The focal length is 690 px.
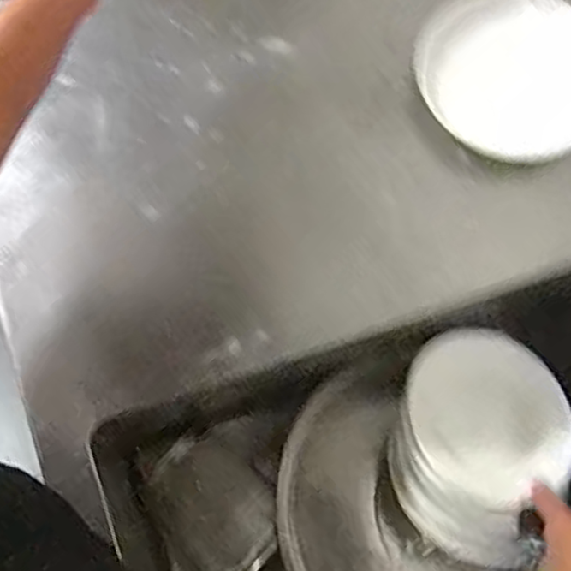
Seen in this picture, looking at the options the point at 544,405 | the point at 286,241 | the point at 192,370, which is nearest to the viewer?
the point at 192,370

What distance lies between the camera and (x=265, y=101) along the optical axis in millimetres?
578

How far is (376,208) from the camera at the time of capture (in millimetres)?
588

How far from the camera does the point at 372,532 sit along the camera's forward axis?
0.62 meters

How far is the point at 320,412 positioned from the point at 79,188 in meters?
0.30

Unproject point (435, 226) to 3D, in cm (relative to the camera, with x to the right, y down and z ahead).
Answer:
(12.2, -4.8, 58.6)

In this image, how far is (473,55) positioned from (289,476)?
39.8 centimetres

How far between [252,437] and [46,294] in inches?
9.54

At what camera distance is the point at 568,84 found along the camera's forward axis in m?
0.58

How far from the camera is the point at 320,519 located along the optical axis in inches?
24.76

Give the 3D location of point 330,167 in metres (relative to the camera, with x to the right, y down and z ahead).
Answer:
(0.036, -0.099, 0.588)

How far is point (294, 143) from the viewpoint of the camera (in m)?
0.58

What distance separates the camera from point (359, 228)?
58.6 cm

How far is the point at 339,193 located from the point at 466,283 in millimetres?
126

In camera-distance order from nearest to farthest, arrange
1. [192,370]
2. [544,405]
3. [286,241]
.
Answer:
[192,370] < [286,241] < [544,405]

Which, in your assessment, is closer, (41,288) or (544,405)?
(41,288)

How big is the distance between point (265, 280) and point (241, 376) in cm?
9.2

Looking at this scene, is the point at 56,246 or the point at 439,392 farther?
the point at 439,392

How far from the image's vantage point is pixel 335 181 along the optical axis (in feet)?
1.93

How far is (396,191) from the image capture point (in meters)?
0.59

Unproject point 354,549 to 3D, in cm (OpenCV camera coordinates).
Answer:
(6.0, 23.5, 61.7)

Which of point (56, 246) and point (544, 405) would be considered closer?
point (56, 246)

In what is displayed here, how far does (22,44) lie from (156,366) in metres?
0.25
